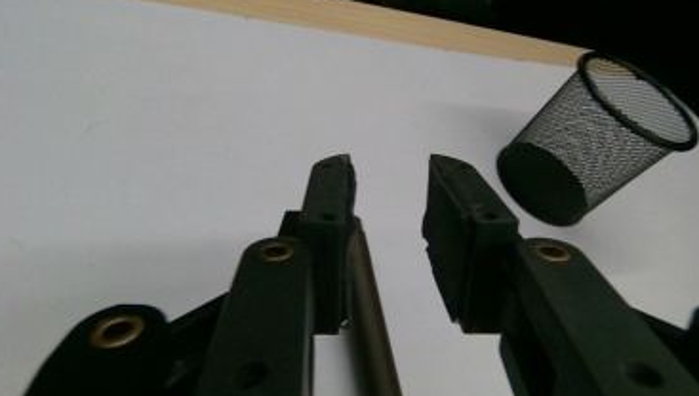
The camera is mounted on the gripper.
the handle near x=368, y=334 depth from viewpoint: 19.5cm.
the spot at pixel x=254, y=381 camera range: 5.3cm.
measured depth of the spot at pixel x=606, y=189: 27.9cm.
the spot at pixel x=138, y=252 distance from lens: 19.8cm.
